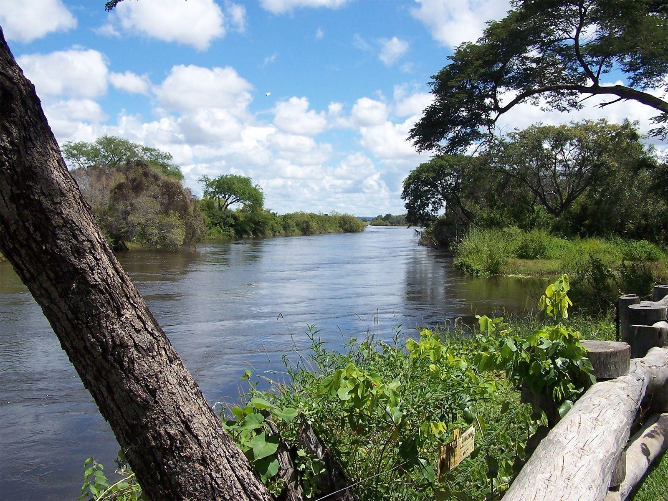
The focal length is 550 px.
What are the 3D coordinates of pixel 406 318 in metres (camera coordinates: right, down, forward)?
(1.55, 1.45, 11.68)

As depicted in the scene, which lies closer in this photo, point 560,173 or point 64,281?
point 64,281

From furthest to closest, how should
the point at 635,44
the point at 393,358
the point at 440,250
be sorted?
the point at 440,250 > the point at 635,44 > the point at 393,358

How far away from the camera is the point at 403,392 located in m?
3.02

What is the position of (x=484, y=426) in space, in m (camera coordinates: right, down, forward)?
(0.84, 0.99, 3.06)

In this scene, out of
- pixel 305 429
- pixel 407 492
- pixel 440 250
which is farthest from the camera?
pixel 440 250

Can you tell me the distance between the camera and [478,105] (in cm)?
1089

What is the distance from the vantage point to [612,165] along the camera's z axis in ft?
92.5

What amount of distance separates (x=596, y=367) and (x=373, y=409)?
1078mm

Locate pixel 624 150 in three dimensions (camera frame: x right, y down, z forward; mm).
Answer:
(11918, -4121, 22438)

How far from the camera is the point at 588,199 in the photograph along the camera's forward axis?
1173 inches

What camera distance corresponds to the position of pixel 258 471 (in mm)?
2180

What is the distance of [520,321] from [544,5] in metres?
5.62

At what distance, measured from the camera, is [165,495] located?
180 centimetres

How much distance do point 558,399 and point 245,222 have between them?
197 feet

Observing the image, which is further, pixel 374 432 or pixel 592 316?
pixel 592 316

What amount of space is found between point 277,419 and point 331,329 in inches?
297

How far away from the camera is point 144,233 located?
99.4 feet

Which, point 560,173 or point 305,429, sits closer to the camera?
point 305,429

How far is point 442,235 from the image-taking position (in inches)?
1631

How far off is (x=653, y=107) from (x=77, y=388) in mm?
10265

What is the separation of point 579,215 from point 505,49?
21979 mm

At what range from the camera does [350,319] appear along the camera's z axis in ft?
37.6
